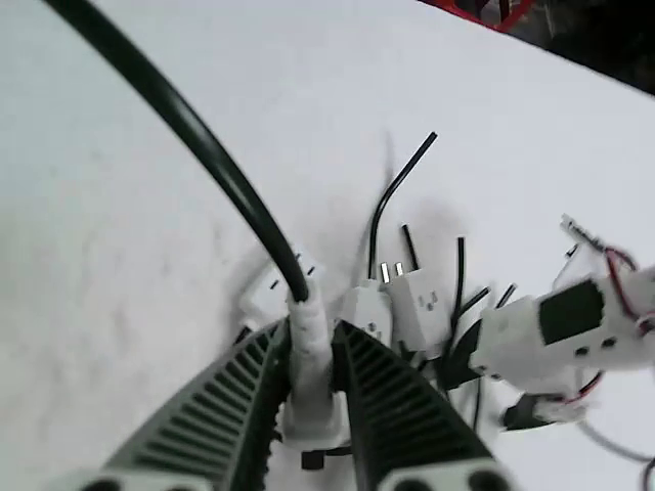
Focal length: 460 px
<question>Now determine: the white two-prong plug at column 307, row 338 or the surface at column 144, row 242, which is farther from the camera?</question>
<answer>I think the surface at column 144, row 242.</answer>
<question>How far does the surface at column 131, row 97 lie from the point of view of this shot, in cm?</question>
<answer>Estimated at 28.7 cm.</answer>
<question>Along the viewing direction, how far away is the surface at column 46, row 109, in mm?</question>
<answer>Around 263 mm.</answer>
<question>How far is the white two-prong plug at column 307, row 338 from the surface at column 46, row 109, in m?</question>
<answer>That's roughly 0.235 m.</answer>
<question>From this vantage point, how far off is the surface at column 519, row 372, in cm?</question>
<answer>I'd estimate 25.7 cm.</answer>
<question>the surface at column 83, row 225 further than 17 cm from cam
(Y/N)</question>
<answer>Y.</answer>
